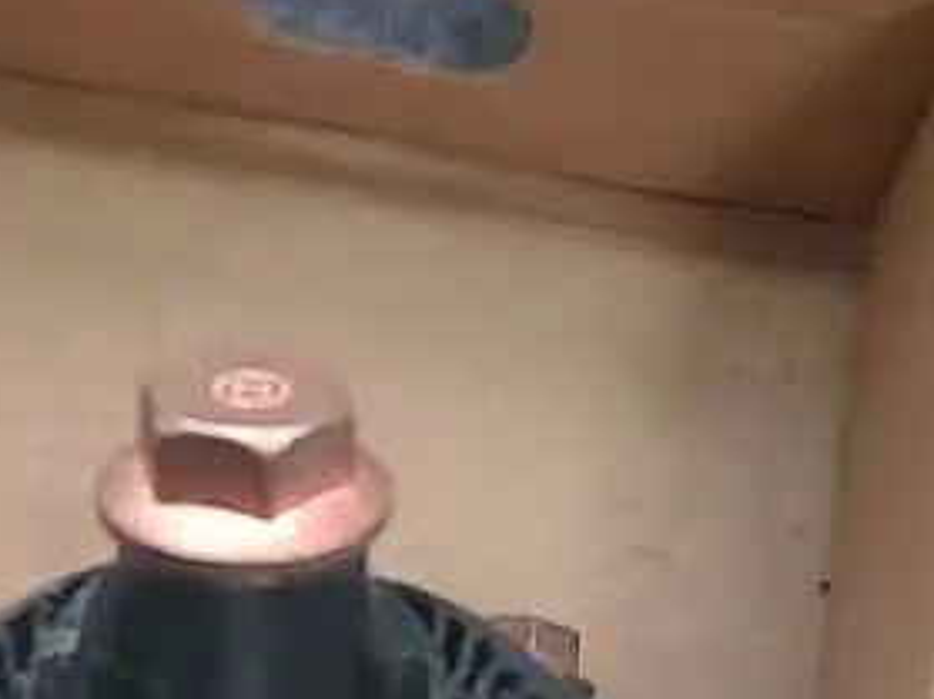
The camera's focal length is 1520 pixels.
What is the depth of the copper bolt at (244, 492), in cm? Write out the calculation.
Real span ≈ 1.6 cm
Edges: (244, 356), (244, 570)
Apparent span = 570 - 356 = 214 px
Depth = focal length × real span / apparent span = 1520 × 1.6 / 214 = 11.4 cm
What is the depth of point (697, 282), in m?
0.260
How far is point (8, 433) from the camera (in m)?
0.258
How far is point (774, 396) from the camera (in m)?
0.248
